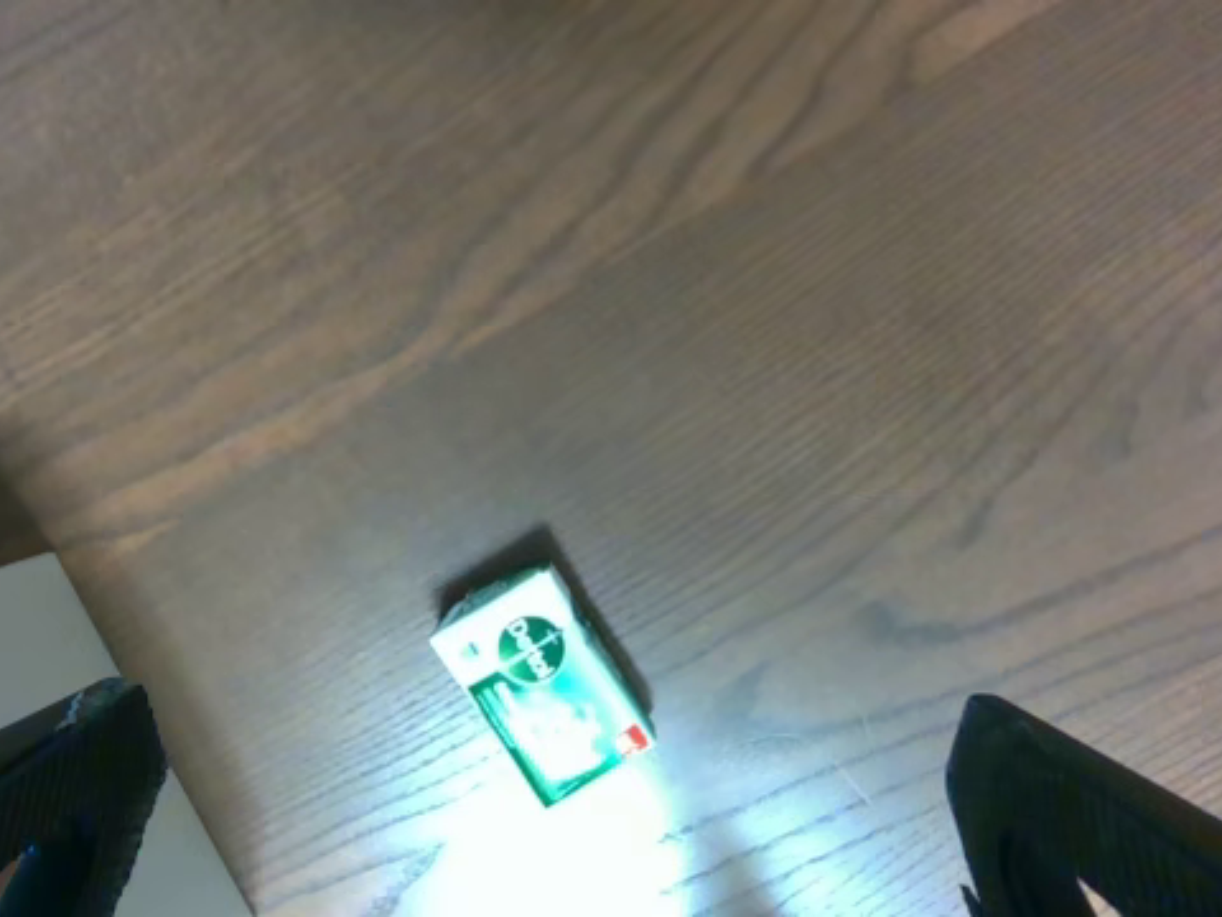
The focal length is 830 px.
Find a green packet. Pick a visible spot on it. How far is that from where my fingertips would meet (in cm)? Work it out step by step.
Where the fingertips would meet: at (540, 758), depth ≈ 9.5 cm
Green packet: at (518, 648), depth ≈ 32.7 cm
Forward = object depth − fingertip depth = 32.7 − 9.5 = 23.2 cm
Right of the fingertips ≈ -0.9 cm
Down from the fingertips ≈ 4.2 cm
Distance = √(forward² + right² + down²) = √(23.2² + (-0.9)² + 4.2²) = 23.6 cm
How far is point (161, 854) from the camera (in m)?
0.333
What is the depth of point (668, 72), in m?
0.338
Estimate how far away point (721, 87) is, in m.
0.338
